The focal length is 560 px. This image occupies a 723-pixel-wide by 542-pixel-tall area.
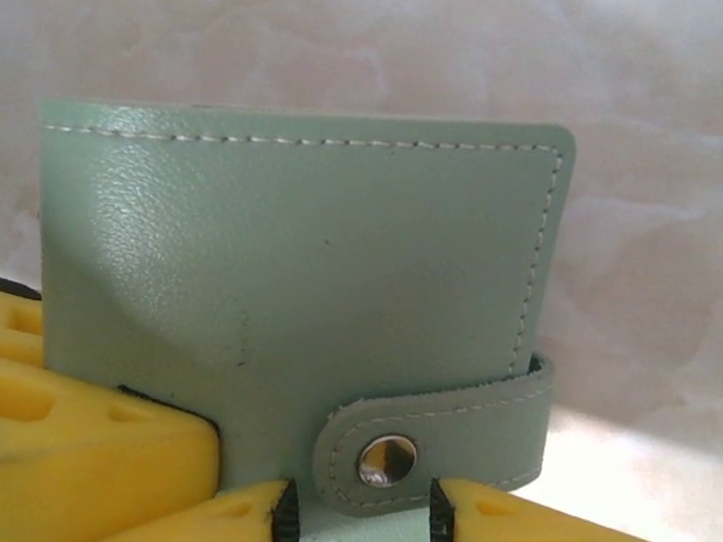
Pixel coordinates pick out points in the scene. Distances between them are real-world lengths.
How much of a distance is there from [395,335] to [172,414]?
0.034 meters

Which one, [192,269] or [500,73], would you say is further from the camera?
[500,73]

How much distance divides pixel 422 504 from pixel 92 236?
67 millimetres

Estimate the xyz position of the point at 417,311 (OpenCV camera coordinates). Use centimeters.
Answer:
(0.9, 0.6, 8.5)

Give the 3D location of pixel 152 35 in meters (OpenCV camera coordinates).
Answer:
(-0.045, -0.050, 0.121)

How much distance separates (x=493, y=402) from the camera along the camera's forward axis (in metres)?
0.093

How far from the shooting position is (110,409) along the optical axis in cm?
7.5

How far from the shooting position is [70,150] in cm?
6.9

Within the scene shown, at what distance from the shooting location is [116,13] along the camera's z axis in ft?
0.402

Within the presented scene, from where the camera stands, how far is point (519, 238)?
0.283ft

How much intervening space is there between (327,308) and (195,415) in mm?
25

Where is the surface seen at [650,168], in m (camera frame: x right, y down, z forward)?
(0.050, -0.018, 0.098)

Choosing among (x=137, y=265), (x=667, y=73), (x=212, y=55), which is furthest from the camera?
(x=212, y=55)

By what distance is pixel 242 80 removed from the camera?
0.384ft

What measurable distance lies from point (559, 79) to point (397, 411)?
2.51 inches

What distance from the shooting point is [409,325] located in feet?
0.282

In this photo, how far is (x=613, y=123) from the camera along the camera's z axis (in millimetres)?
98

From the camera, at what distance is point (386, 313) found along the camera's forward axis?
8.4 centimetres

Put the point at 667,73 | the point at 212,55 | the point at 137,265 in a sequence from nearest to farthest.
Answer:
the point at 137,265 < the point at 667,73 < the point at 212,55

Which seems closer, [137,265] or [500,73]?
[137,265]

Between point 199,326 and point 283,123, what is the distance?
30 millimetres

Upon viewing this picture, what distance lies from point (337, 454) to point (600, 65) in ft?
0.257
